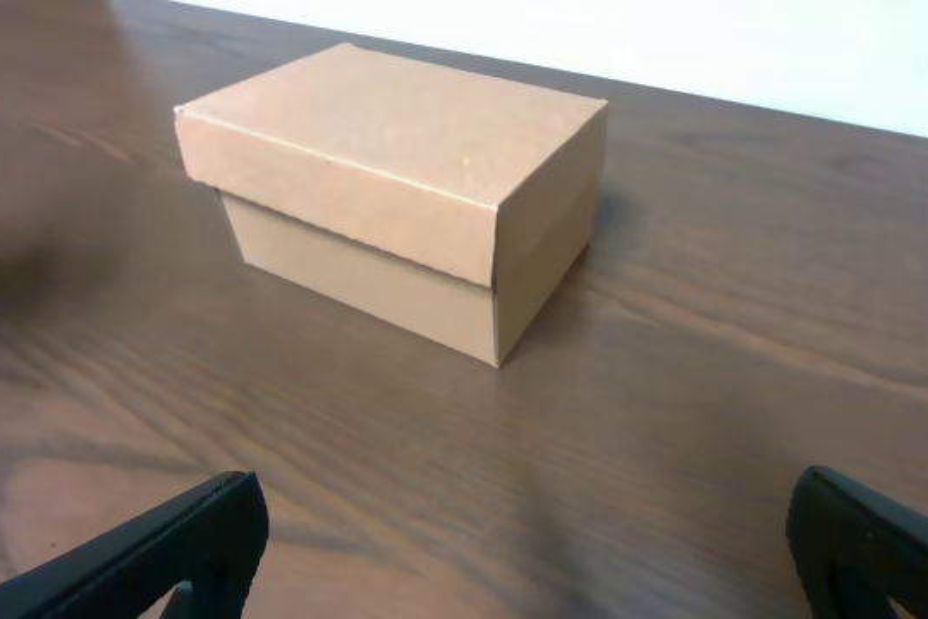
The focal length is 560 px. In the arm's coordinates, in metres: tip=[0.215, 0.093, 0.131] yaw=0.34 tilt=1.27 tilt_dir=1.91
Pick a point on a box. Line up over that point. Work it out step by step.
Box: at (401, 171)
Going straight down, the gripper lands: below the image
Offset right in the image ≈ -0.055 m
Offset up in the image ≈ 0.177 m
Image right, in the arm's axes = (cos(yaw), sin(yaw)) = (cos(0.34), sin(0.34)) = (0.943, 0.333)
Image up, in the arm's axes = (-sin(yaw), cos(yaw)) = (-0.333, 0.943)
Move = offset right × image right + offset up × image up = -0.055 × (0.943, 0.333) + 0.177 × (-0.333, 0.943) = (-0.111, 0.149) m
Goal = tip + move = (0.215, 0.093) + (-0.111, 0.149) = (0.104, 0.242) m
Distance to move = √((-0.111)² + 0.149²) = 0.186 m
Lined up before the move (within 0.02 m)? 0.186 ≥ 0.02, so no
